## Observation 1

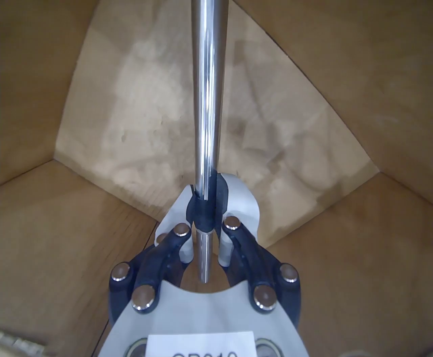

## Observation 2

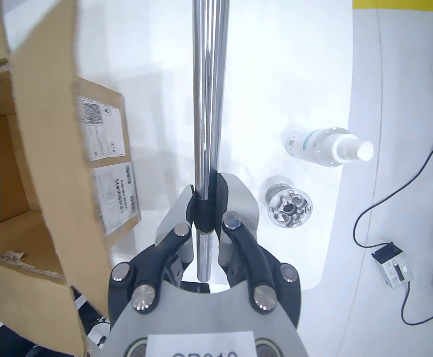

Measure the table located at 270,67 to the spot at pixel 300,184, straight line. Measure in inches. The table located at 270,67 and the spot at pixel 300,184 sit about 7.2 inches from each other.
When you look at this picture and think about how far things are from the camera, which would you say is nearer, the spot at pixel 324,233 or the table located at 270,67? The spot at pixel 324,233 and the table located at 270,67 differ in depth, and the closer of them is the table located at 270,67.
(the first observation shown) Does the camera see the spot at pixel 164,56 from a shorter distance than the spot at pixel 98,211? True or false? true
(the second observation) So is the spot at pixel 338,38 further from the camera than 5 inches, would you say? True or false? true
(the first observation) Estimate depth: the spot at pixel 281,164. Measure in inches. The estimated depth of the spot at pixel 281,164 from the camera is 7.7 inches.
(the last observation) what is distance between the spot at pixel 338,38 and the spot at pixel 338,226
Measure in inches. As the crow flies, the spot at pixel 338,38 to the spot at pixel 338,226 is 37.7 inches.
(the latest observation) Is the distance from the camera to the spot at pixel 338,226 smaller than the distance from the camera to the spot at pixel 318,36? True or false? false
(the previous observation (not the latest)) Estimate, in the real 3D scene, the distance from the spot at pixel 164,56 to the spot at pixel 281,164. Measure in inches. The actual distance between the spot at pixel 164,56 and the spot at pixel 281,164 is close to 6.7 inches.
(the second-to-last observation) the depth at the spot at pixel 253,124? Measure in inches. Relative to the camera, the spot at pixel 253,124 sits at a depth of 7.0 inches.
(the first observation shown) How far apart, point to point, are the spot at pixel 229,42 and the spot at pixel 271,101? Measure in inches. The spot at pixel 229,42 and the spot at pixel 271,101 are 2.7 inches apart.
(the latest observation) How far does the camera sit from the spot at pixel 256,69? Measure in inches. The depth of the spot at pixel 256,69 is 9.0 inches.
